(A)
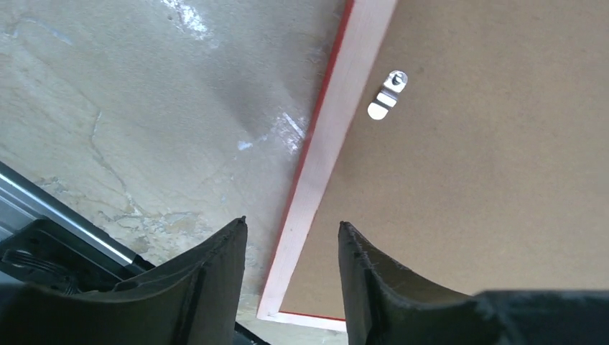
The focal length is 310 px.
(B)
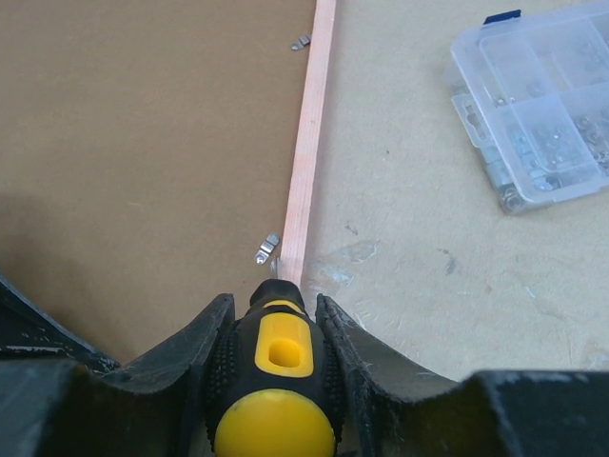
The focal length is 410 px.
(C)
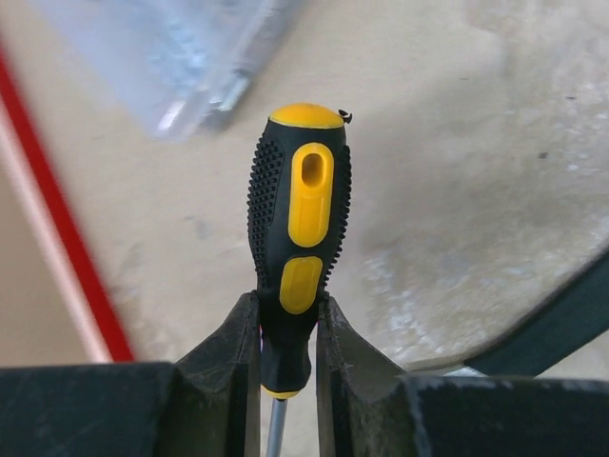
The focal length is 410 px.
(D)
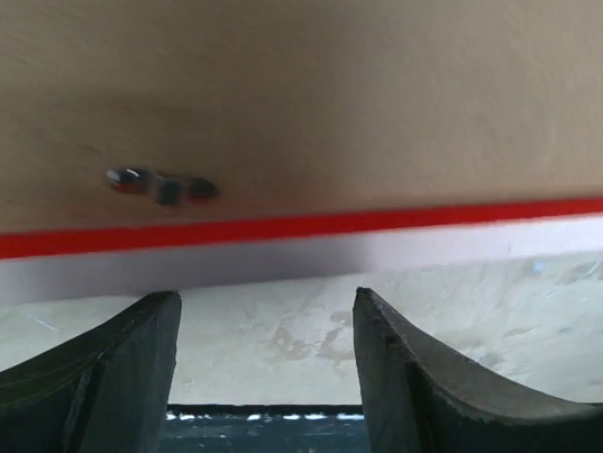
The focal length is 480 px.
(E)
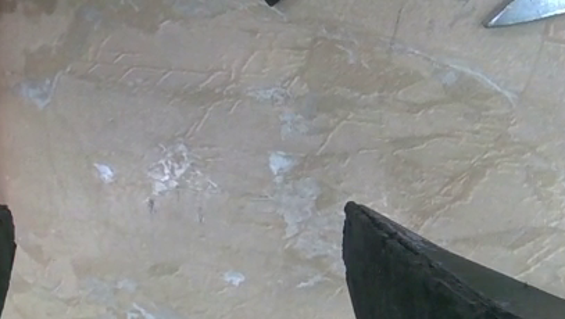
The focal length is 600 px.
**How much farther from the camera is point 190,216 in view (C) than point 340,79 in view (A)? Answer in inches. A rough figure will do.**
4 in

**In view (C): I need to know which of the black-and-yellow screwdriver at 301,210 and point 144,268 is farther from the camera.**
point 144,268

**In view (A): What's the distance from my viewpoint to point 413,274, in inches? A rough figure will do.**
3 in

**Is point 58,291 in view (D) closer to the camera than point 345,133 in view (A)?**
yes

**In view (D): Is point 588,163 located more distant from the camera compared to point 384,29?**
yes

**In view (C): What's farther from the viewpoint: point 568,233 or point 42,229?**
point 42,229

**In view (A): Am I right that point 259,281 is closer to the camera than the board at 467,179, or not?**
no

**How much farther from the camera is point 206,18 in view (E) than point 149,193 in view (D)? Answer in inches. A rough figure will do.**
4 in

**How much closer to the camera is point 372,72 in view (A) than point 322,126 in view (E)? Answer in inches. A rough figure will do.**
3 in

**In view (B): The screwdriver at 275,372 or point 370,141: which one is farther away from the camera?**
point 370,141

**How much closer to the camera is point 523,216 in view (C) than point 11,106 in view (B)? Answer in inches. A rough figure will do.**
5 in

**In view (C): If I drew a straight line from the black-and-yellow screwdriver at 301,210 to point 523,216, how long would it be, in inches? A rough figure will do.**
4 in

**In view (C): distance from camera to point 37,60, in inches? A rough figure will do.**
11 in

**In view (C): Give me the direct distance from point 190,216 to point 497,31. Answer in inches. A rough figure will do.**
7 in

